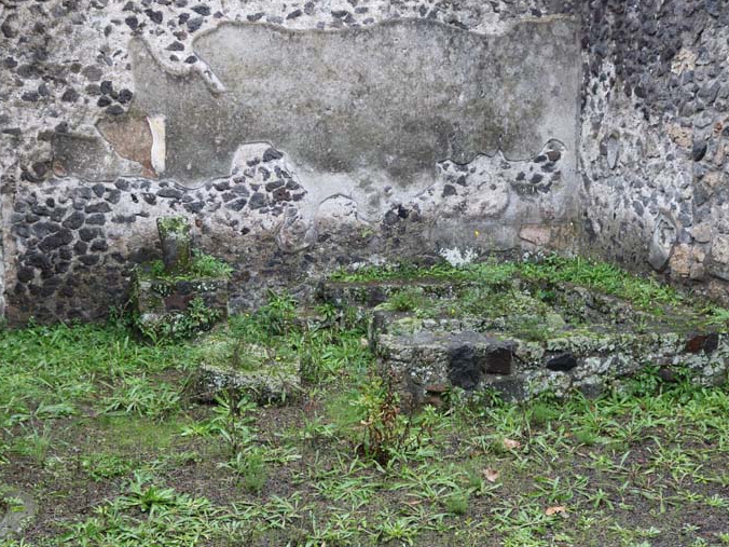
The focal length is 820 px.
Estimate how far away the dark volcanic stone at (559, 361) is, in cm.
474.2
